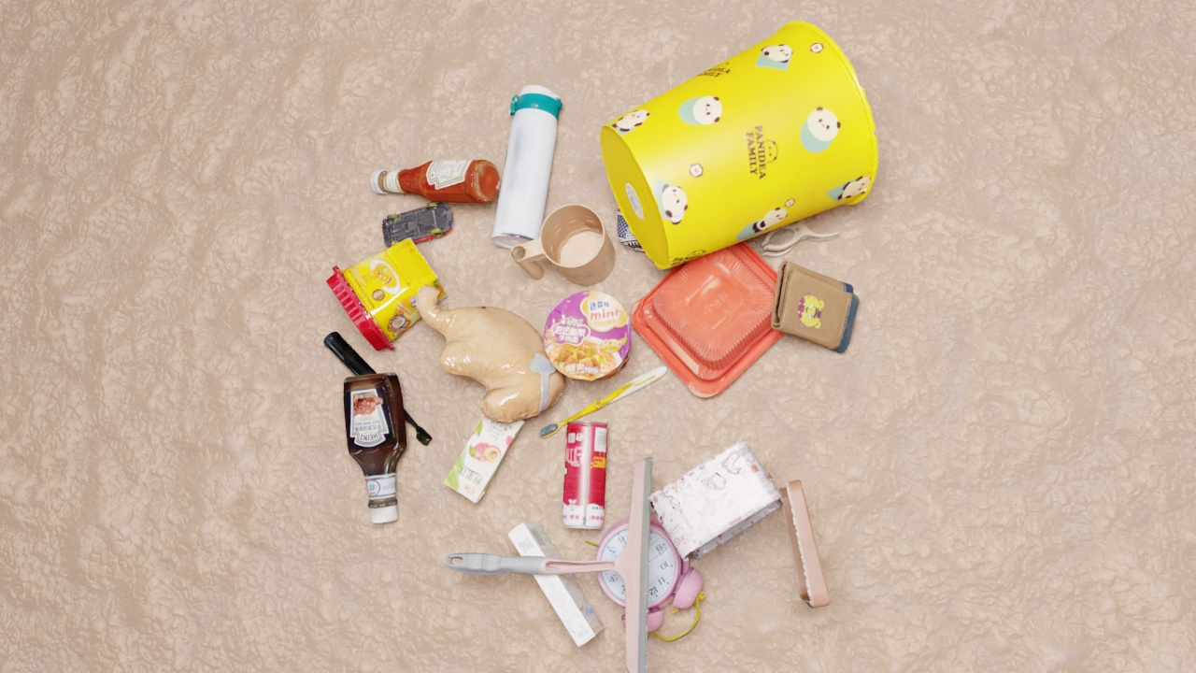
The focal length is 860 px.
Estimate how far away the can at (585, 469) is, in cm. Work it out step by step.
Edges: (587, 422), (582, 529)
Actual size ≈ 13.6 cm
Size in pixels = √((587 - 582)² + (529 - 422)²) = 107 px
Depth = focal length × actual size / size in pixels = 860 × 13.6 / 107 = 109.3 cm
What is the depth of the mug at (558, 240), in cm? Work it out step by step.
Edges: (511, 251), (615, 250)
Actual size ≈ 13.6 cm
Size in pixels = √((615 - 511)² + (251 - 250)²) = 104 px
Depth = focal length × actual size / size in pixels = 860 × 13.6 / 104 = 112.5 cm
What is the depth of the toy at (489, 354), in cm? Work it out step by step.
Edges: (425, 286), (539, 414)
Actual size ≈ 22.2 cm
Size in pixels = √((539 - 425)² + (414 - 286)²) = 171 px
Depth = focal length × actual size / size in pixels = 860 × 22.2 / 171 = 111.6 cm
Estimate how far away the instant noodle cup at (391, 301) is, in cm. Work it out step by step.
Edges: (333, 266), (390, 348)
Actual size ≈ 13.5 cm
Size in pixels = √((390 - 333)² + (348 - 266)²) = 100 px
Depth = focal length × actual size / size in pixels = 860 × 13.5 / 100 = 116.1 cm
